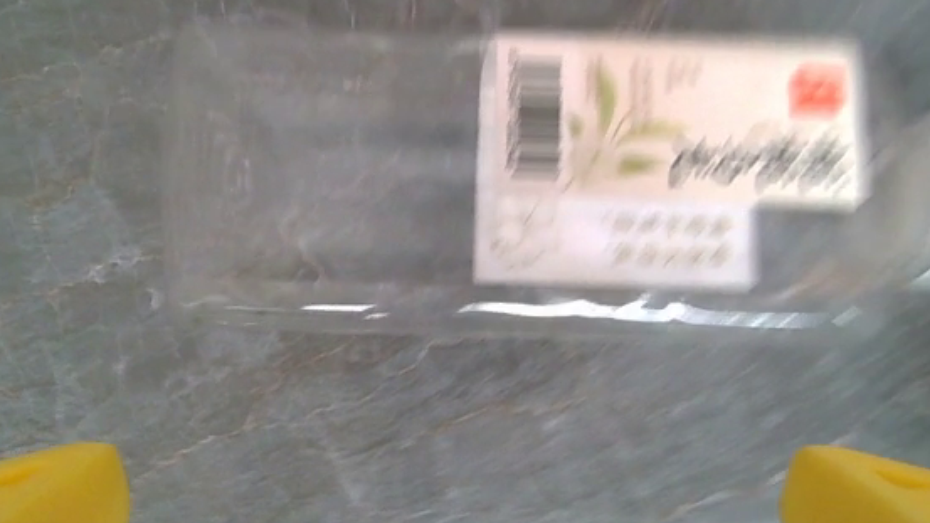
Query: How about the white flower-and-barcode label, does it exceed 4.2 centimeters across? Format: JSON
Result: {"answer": true}
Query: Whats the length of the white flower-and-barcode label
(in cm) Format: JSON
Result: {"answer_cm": 11.2}
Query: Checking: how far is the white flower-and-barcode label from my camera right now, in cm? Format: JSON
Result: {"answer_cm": 19.0}
